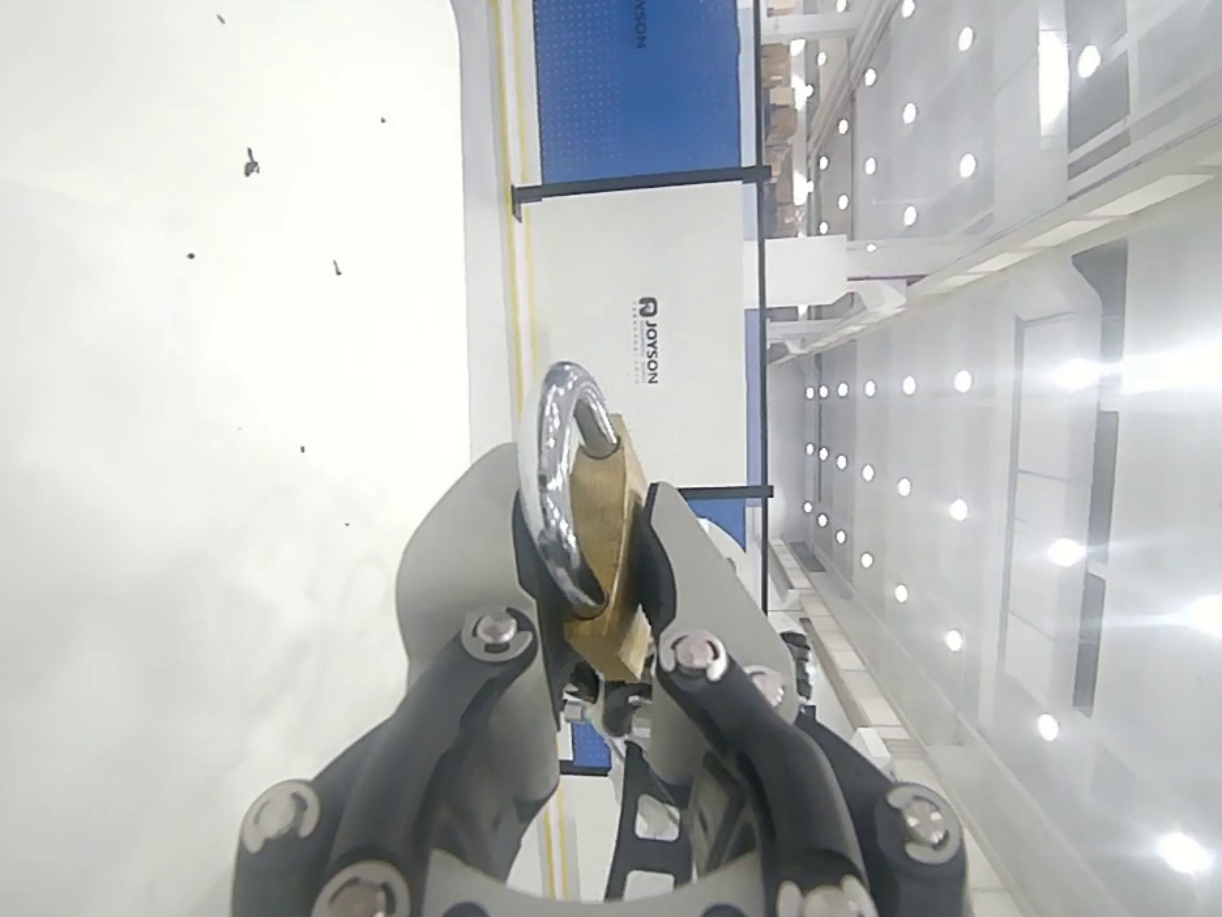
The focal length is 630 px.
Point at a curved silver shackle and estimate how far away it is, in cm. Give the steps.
Position in the image: (569, 421)
Edges: (557, 586), (574, 363)
Span in the image = √((574 − 557)² + (586 − 363)²) = 224 px
True span ≈ 3.9 cm
Distance = focal length × true span ÷ span in the image = 630 × 3.9 ÷ 224 = 11.0 cm
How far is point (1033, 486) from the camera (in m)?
4.678
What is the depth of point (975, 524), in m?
5.303
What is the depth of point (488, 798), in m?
0.085
